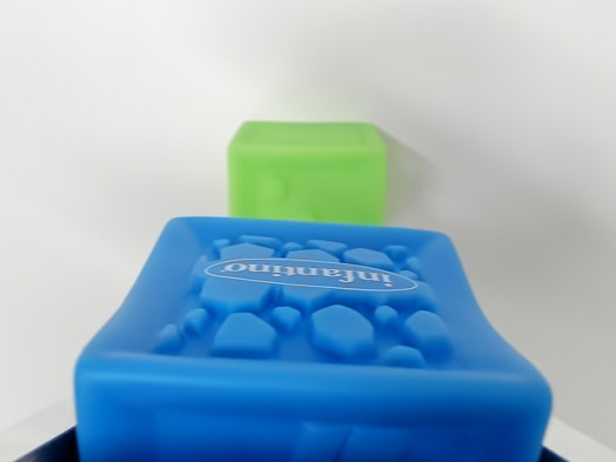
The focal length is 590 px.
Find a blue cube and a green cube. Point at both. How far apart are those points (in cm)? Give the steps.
Blue cube: pixel (192, 394), depth ≈ 7.0 cm
Green cube: pixel (320, 172), depth ≈ 20.0 cm
Offset in the image plane ≈ 3.8 cm
Depth offset = 20.0 − 7.0 = 13.0 cm
Straight-line distance = √(offset in the image plane² + depth offset²) = √(3.8² + 13.0²) = 13.5 cm
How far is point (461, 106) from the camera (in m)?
0.245
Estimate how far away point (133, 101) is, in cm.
24.5
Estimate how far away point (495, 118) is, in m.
0.246
